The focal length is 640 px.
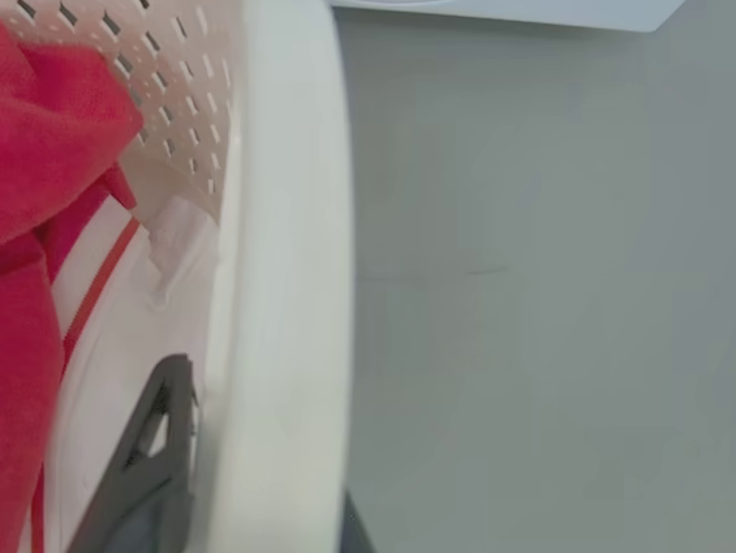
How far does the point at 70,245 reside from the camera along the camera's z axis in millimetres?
142

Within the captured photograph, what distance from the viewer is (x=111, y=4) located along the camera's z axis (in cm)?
13.8

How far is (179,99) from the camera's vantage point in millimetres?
153

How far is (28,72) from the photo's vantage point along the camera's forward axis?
13.3cm

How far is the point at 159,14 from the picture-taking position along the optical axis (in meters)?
0.14
